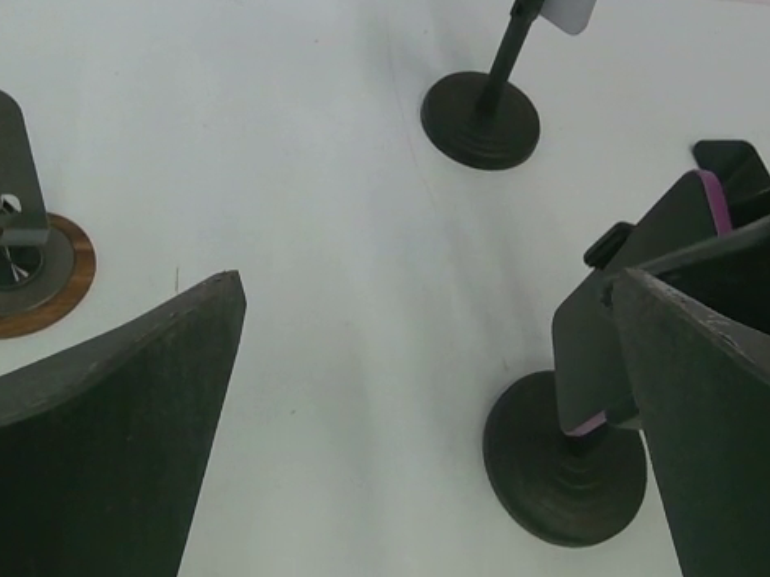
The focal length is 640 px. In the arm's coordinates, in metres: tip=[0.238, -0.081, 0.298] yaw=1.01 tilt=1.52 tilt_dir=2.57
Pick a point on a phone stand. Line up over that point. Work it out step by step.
Phone stand: pixel (479, 116)
Where the gripper would land: (330, 513)
Gap right in the picture ≈ 0.104 m
Gap up in the picture ≈ 0.333 m
Picture right, in the arm's axes = (cos(yaw), sin(yaw)) = (cos(1.01), sin(1.01)) = (0.532, 0.847)
Picture up, in the arm's axes = (-sin(yaw), cos(yaw)) = (-0.847, 0.532)
Move = gap right × picture right + gap up × picture up = 0.104 × (0.532, 0.847) + 0.333 × (-0.847, 0.532) = (-0.227, 0.265) m
Goal = tip + move = (0.238, -0.081) + (-0.227, 0.265) = (0.011, 0.184) m
Length of the move = √((-0.227)² + 0.265²) = 0.349 m
Lined up already (within 0.02 m)? 0.349 ≥ 0.02, so no
